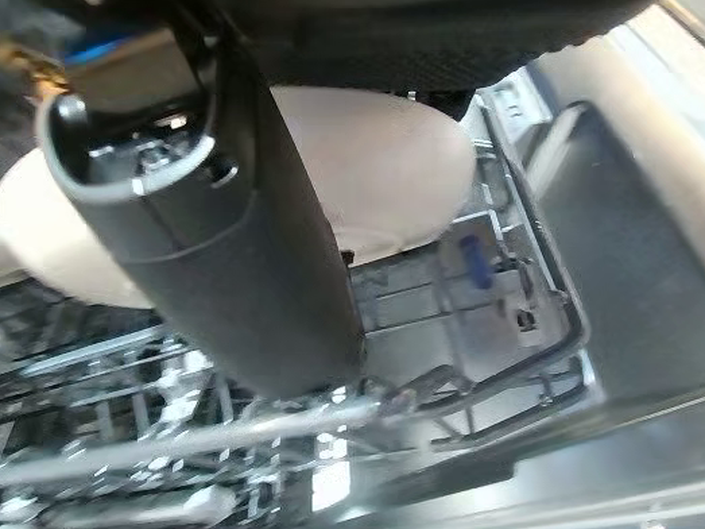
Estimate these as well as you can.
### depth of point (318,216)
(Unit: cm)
7.5 cm

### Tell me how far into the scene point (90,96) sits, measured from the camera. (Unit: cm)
4.9 cm

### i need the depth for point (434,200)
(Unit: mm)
122 mm

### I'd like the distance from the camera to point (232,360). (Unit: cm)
8.0 cm

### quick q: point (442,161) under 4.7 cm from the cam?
no

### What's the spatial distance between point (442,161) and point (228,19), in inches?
3.0 in

